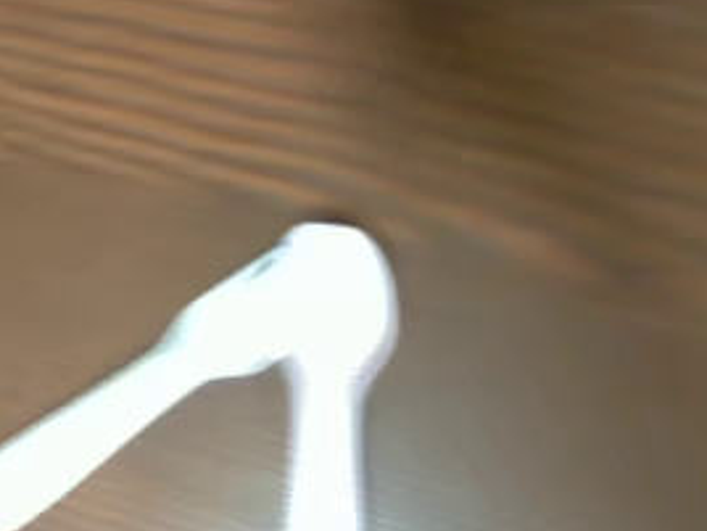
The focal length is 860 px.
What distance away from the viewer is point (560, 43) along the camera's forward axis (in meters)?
0.298

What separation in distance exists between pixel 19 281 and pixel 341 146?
129 millimetres

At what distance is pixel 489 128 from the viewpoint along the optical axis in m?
0.299

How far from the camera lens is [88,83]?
1.027 feet

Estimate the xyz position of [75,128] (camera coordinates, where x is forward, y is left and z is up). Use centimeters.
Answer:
(31.2, 10.3, 5.0)

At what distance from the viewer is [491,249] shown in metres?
0.296

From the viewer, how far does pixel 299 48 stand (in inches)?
12.06

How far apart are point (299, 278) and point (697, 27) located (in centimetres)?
15.6

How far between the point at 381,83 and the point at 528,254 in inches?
3.07

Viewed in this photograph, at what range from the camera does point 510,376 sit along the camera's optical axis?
0.293m

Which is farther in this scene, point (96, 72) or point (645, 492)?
point (96, 72)

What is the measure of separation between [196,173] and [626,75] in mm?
151

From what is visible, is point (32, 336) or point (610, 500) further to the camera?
point (32, 336)

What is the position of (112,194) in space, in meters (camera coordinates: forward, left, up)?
(0.310, 0.088, 0.026)

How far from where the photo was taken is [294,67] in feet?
1.004

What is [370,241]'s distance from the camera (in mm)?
299

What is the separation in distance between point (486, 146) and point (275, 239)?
7.9 cm

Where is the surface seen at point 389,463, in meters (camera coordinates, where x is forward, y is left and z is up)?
(0.295, -0.012, -0.069)

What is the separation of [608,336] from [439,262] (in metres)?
0.061

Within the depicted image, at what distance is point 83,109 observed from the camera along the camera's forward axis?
1.025 ft
